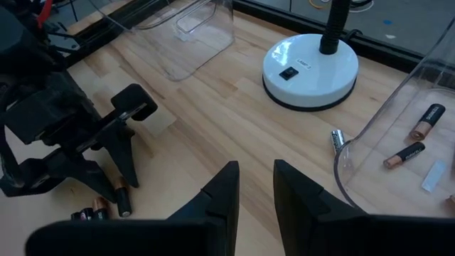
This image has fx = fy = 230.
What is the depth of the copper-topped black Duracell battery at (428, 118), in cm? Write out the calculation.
Actual size ≈ 4.7 cm
Edge pixels: (414, 138), (440, 104)
Size in the image = √((440 − 414)² + (138 − 104)²) = 43 px
Distance = focal length × actual size / size in the image = 230 × 4.7 / 43 = 25.1 cm
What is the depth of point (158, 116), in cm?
34.7
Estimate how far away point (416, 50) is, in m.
0.30
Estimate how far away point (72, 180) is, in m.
0.31
